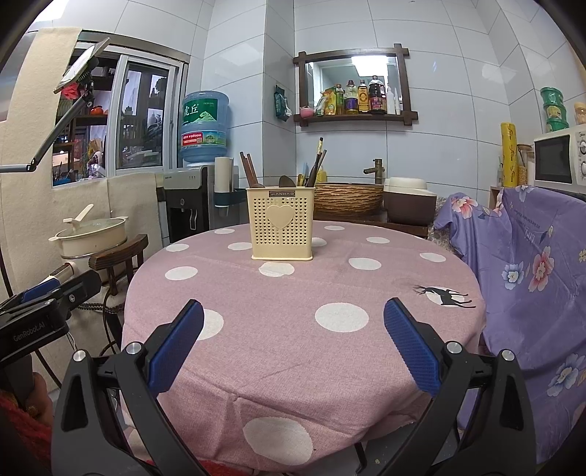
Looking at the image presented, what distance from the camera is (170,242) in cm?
114.2

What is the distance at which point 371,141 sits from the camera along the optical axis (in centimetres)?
120.7

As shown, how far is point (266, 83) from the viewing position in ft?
3.33

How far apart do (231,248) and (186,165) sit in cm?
86.0

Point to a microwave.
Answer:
[560,161]

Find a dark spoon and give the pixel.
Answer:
(286,180)

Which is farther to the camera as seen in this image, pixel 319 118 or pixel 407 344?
pixel 319 118

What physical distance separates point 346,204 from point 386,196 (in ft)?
0.61

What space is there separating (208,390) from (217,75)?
5.003 ft

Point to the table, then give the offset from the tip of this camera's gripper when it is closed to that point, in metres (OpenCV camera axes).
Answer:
(330, 330), offset (0.043, 0.076, 0.123)

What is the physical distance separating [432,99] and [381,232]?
1.00 m

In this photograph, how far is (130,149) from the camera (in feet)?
3.00

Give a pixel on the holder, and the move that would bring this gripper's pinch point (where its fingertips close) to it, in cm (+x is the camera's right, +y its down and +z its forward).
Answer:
(281, 223), offset (-2.6, -6.2, 33.2)

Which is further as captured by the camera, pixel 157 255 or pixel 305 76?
pixel 305 76

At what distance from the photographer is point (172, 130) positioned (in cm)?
108.9

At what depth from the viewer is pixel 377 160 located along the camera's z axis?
1144 millimetres

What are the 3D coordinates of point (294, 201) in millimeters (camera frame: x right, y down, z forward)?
(1, -70, 447)

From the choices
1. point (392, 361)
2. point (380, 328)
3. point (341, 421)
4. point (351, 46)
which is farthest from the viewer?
point (351, 46)

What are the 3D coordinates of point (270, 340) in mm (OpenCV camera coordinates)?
(-26, 118, 236)

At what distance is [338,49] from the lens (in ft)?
3.61

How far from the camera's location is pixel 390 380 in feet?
0.54
